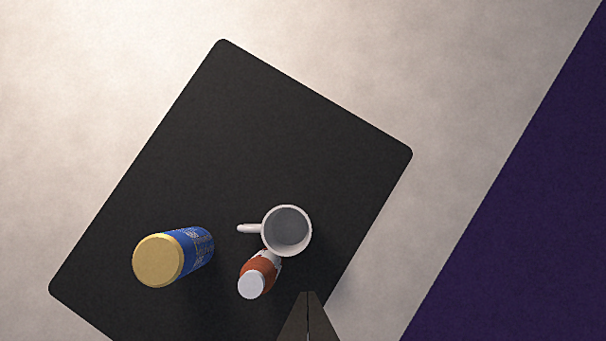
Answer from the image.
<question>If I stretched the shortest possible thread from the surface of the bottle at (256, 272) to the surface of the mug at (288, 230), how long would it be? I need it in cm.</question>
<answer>0.7</answer>
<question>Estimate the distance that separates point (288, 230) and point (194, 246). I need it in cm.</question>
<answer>14.7</answer>
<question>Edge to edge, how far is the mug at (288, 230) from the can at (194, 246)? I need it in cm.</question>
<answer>5.3</answer>
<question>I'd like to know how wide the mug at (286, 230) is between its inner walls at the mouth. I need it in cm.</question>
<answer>6.4</answer>
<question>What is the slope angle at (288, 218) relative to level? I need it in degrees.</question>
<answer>0</answer>
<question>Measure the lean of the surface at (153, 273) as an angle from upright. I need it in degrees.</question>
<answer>90</answer>
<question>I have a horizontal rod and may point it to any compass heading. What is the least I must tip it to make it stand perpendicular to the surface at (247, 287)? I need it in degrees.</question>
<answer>90</answer>
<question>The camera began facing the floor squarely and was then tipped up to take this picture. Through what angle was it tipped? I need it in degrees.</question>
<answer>7</answer>
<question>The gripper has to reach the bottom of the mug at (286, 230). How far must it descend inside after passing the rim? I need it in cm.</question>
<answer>6.8</answer>
